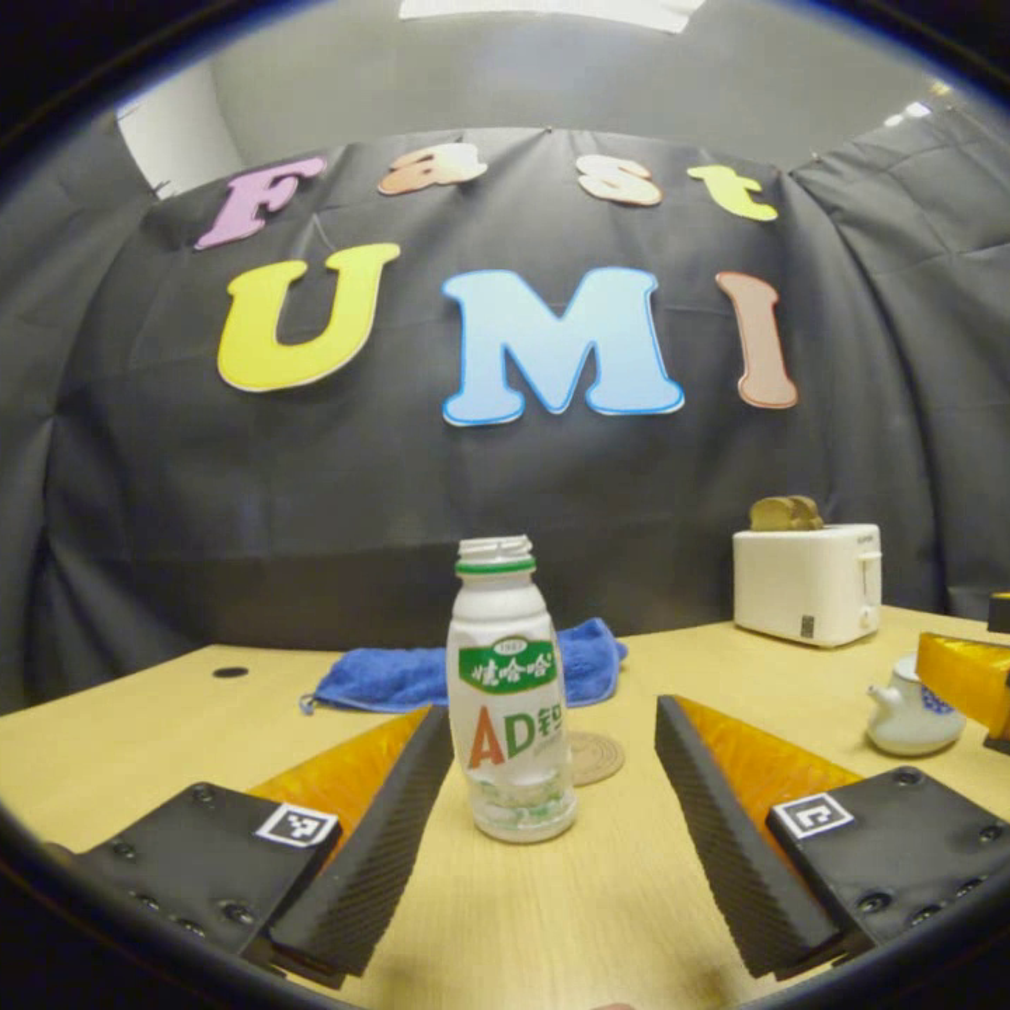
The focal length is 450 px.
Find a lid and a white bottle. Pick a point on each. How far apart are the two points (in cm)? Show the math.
Lid: pixel (493, 556), depth ≈ 21.2 cm
White bottle: pixel (505, 671), depth ≈ 20.0 cm
Gap in the image plane ≈ 6.2 cm
Depth gap = 21.2 - 20.0 = 1.2 cm
Total distance = √(gap in the image plane² + depth gap²) = √(6.2² + 1.2²) = 6.3 cm
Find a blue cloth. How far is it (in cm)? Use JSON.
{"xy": [380, 678], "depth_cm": 44.1}
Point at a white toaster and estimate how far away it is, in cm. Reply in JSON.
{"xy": [804, 570], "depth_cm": 50.1}
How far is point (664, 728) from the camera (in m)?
0.130
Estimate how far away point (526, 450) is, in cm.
64.5
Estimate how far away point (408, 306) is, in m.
0.649
